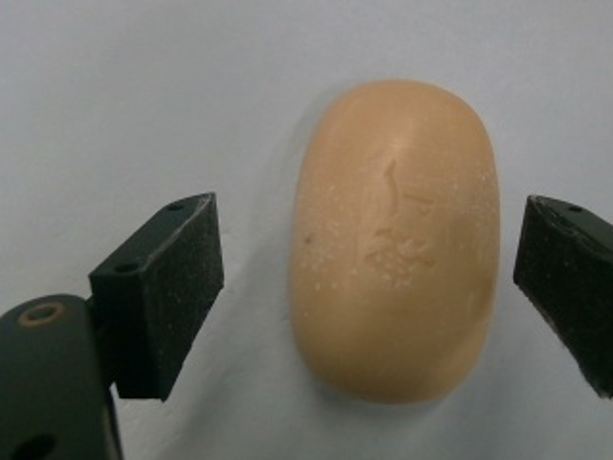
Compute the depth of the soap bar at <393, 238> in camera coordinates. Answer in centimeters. 10.5 cm
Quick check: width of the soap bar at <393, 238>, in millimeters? 55 mm
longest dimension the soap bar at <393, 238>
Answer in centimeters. 8.9 cm
